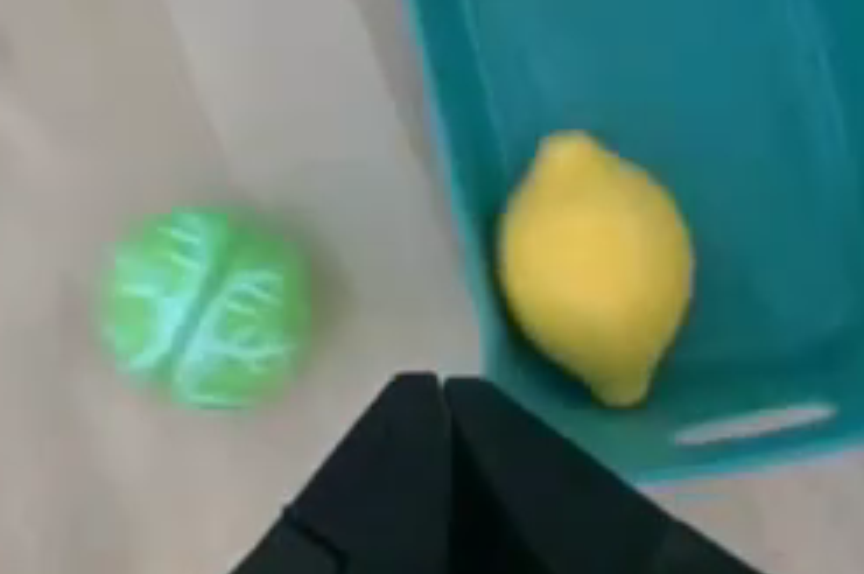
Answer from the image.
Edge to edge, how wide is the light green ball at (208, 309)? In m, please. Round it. approx. 0.05 m
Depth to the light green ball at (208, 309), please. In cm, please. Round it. approx. 26 cm
